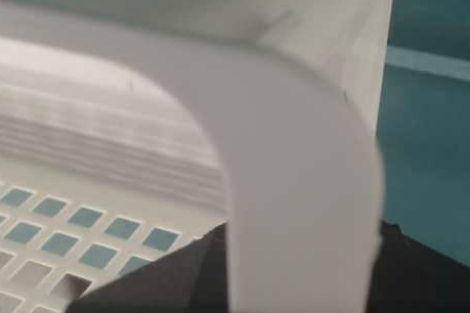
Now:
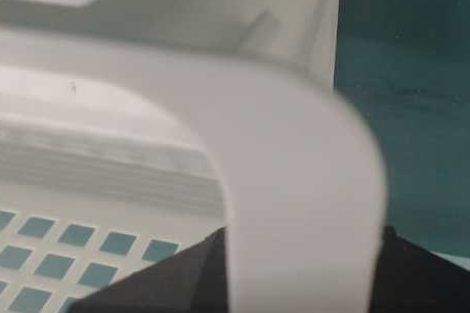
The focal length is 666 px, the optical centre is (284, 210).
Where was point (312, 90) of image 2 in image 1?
moved
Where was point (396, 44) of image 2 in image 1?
out of view
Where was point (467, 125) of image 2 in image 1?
out of view
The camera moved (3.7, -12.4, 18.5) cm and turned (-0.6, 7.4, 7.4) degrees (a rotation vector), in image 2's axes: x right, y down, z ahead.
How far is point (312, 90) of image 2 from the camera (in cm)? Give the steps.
Match in image 1: it moved, so can't triangulate
Estimated depth ≈ 7.4 cm
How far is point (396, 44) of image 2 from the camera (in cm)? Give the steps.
Match in image 1: out of view, so can't triangulate
Estimated depth ≈ 21.6 cm
